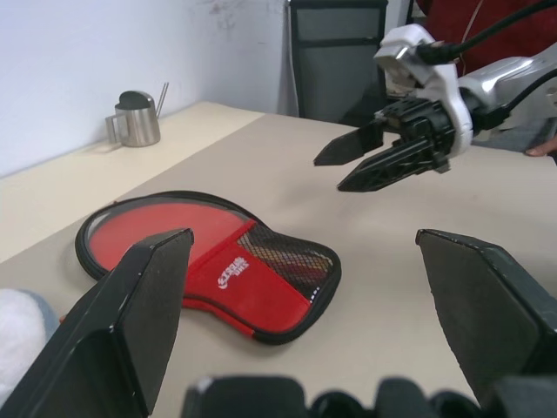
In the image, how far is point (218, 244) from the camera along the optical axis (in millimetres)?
357

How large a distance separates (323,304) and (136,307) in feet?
0.831

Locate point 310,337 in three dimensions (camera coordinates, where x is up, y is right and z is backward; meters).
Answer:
(-0.109, 0.031, -0.294)

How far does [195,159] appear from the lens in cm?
61.1

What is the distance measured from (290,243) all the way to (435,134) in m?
0.172

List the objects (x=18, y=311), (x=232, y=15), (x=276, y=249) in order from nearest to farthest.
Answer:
(x=18, y=311)
(x=276, y=249)
(x=232, y=15)

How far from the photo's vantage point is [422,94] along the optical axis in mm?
299

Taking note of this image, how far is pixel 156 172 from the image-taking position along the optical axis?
0.599m

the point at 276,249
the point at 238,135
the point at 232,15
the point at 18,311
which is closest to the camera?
the point at 18,311

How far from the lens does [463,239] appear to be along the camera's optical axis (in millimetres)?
86

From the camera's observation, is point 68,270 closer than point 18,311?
No

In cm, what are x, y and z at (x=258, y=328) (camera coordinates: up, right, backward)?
(-9.3, -1.3, -27.1)

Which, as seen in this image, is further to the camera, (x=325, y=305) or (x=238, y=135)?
(x=238, y=135)

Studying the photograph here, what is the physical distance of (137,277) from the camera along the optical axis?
0.068m

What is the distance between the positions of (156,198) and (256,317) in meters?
0.240

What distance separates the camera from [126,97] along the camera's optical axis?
723 millimetres

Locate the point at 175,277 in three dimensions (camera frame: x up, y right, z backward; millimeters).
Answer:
(-17, -25, -88)

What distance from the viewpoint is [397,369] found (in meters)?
0.258

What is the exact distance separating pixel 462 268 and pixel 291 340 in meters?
0.219

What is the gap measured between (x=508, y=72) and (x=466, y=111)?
63 millimetres

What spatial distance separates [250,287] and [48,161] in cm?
56.8

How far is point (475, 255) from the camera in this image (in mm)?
76

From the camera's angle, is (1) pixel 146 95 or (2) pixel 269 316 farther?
(1) pixel 146 95
